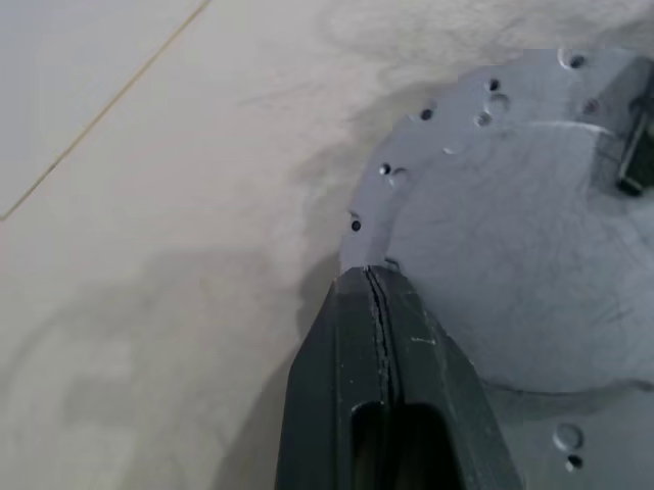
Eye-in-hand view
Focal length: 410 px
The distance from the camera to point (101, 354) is 0.161m.
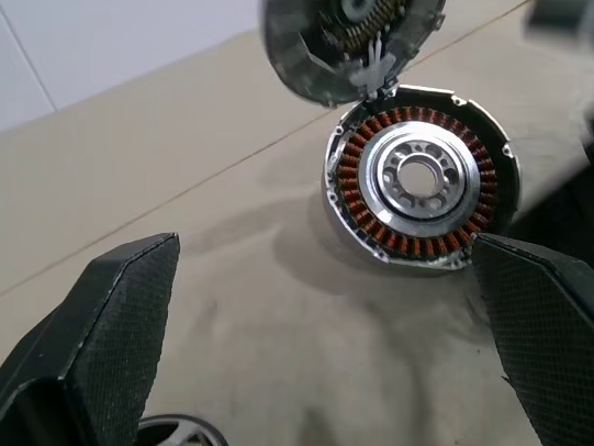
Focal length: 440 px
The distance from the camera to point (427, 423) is 0.164m.
